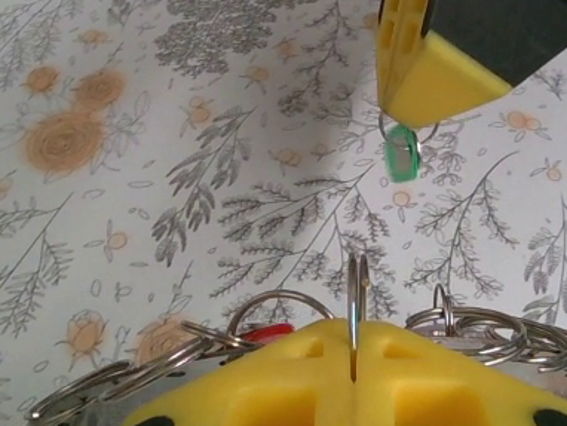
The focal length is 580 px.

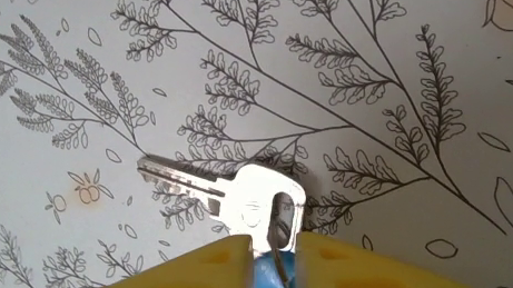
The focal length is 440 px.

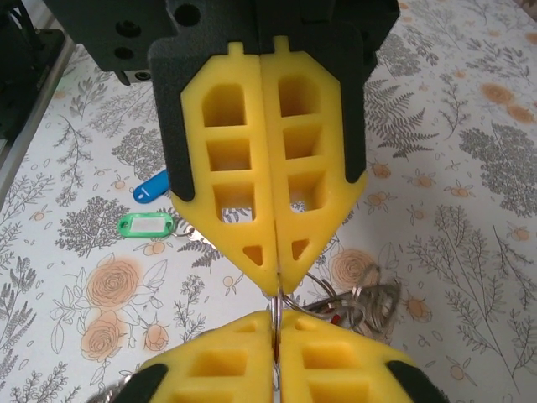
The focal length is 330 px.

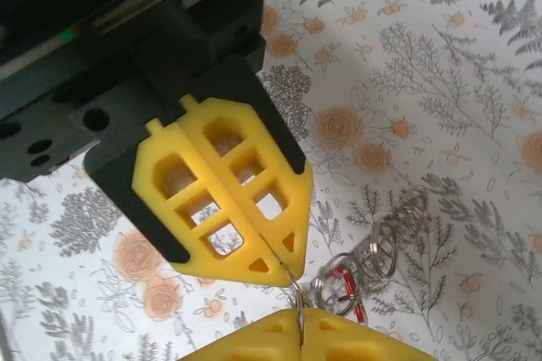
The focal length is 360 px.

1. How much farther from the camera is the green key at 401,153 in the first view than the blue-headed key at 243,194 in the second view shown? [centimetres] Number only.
11
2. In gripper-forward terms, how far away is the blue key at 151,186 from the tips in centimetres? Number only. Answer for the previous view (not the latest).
21
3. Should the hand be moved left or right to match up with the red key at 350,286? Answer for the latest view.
right
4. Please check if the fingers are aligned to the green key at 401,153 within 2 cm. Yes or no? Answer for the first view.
No
